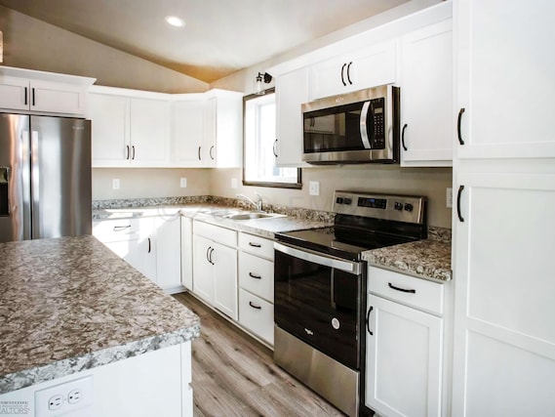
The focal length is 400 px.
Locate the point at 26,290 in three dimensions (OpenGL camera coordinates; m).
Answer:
(-0.78, -0.25, -1.24)

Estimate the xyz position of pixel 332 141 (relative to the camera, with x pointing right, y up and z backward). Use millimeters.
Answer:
(331, 407, -2415)

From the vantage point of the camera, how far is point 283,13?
284cm

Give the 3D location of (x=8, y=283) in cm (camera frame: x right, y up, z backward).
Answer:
(-88, -25, -132)

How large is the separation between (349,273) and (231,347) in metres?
1.34

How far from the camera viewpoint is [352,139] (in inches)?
89.4

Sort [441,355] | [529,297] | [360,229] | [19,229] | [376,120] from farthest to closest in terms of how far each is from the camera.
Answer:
1. [19,229]
2. [360,229]
3. [376,120]
4. [441,355]
5. [529,297]

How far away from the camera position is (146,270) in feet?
12.7

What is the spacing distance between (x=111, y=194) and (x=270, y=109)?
1.91 meters

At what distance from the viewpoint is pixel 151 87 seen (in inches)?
174

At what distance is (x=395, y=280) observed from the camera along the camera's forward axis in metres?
1.82

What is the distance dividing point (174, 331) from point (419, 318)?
119cm

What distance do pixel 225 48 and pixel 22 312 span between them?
10.3 ft

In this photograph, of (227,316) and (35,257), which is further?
(227,316)

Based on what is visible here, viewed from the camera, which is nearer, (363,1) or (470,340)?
(470,340)

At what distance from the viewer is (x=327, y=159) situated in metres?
2.46

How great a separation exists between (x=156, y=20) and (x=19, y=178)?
1676 millimetres

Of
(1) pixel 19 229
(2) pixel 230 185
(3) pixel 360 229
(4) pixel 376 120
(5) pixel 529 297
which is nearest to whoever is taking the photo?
(5) pixel 529 297

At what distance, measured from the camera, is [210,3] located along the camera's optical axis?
2.90 metres

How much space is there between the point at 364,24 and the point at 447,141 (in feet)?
4.14

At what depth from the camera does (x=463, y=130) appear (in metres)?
1.55

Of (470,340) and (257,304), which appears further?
(257,304)

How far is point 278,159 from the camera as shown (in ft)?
9.87
